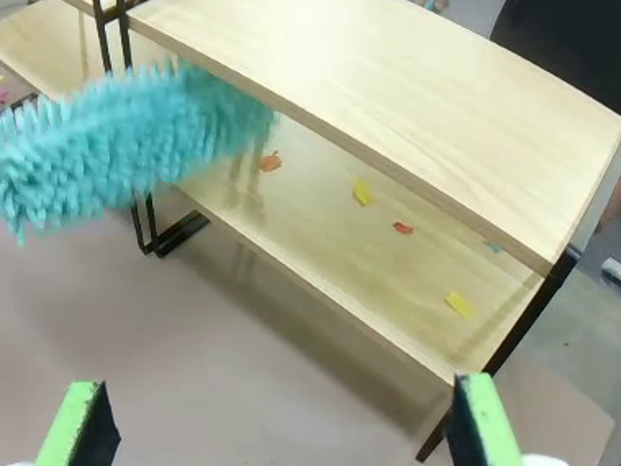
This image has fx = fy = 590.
Let me know the depth of the shelves at (392, 71). Answer in cm. Leave out the unit.
45
Which object has the greater depth, the duster at (131, 143) or the spot at pixel (323, 391)?
spot at pixel (323, 391)
How far is the spot at pixel (228, 379) from me, looking through this camera? Answer in cm. Leave out the unit.
63
Tell me the distance from the viewpoint to the spot at pixel (364, 463). Answer in cm. Leave out the unit.
59
Any idea how far the shelves at (392, 71) is from the duster at (131, 143)? Answer in cm. Leave out the unit.
22
Checking: how far is the spot at pixel (379, 41) from my camera right now? Answer in cm. Leave out the unit.
47
